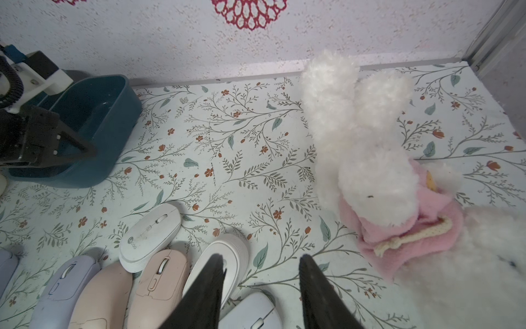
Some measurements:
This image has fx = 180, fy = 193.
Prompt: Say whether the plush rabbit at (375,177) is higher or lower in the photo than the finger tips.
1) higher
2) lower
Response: 1

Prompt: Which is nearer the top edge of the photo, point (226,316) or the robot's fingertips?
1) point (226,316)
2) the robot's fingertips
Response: 2

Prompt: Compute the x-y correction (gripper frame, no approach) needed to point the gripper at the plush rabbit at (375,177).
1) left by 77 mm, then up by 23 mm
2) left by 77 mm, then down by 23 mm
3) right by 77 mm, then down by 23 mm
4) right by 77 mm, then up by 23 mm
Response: 4

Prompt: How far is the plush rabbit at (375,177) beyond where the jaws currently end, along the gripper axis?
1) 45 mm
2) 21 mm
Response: 1

